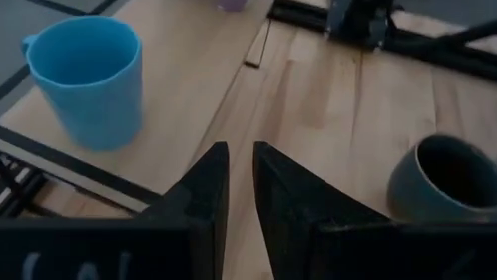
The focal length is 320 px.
Imagine looking back at the camera from the far side of the scene. Would the green mug @ (449, 184) be on your right or left compared to the blue mug @ (84, 54)?
=> Left.
Rotate the picture 90 degrees clockwise. Does the blue mug @ (84, 54) end up below or above the green mug @ (449, 184)?
=> Above.
If pixel rows were numbered from the bottom of the photo upward, which of the green mug @ (449, 184) or the blue mug @ (84, 54) would sit on a lower-numbered row?
=> The green mug.
